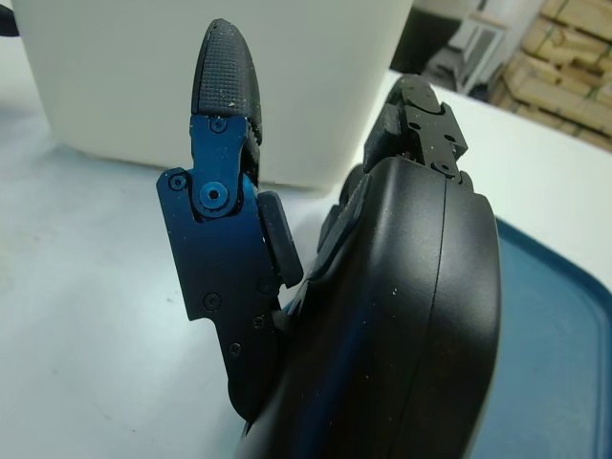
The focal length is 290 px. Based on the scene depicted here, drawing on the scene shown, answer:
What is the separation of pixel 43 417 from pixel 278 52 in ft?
0.711

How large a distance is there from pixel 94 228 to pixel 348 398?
204 millimetres

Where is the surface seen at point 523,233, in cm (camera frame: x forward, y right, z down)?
(23.6, 18.8, 0.8)

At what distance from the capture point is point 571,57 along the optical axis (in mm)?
1732

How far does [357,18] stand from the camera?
15.3 centimetres

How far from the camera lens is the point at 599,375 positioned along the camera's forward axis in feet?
0.570

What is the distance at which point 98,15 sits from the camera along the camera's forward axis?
0.515 feet

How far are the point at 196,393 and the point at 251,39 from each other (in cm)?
19.0

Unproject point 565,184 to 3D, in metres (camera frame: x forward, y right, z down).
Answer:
(0.346, 0.332, -0.049)

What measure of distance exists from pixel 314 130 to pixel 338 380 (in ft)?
0.575

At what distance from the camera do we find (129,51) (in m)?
0.170

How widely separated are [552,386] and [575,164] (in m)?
0.371

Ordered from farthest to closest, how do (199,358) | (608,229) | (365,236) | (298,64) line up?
(608,229)
(298,64)
(199,358)
(365,236)

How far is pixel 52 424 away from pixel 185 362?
2.32 inches

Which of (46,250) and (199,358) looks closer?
(199,358)

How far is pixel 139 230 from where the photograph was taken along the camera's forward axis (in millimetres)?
197

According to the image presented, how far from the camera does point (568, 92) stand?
71.52 inches

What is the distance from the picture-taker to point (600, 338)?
192mm

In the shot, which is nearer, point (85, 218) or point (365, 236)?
point (365, 236)

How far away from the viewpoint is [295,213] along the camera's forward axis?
0.743 ft

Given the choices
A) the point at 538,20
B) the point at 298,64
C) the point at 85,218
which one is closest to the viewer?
the point at 298,64

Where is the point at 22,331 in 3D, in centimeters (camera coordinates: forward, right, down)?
(14.5, -14.2, 5.6)

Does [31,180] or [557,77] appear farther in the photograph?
[557,77]
